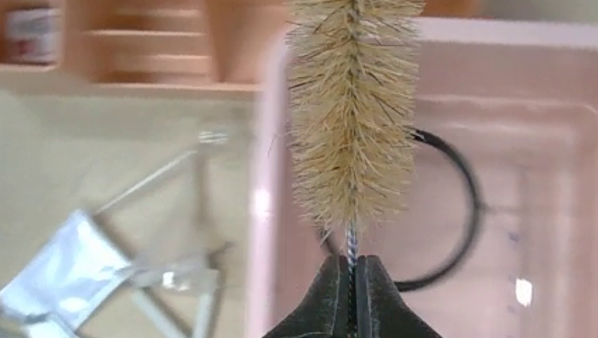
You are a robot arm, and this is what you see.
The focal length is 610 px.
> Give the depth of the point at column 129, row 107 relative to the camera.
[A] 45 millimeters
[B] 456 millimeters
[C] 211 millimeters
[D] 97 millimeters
[B] 456 millimeters
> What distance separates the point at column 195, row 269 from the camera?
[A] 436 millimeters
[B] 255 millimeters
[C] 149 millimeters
[A] 436 millimeters
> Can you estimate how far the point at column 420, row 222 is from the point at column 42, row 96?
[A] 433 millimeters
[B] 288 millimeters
[B] 288 millimeters
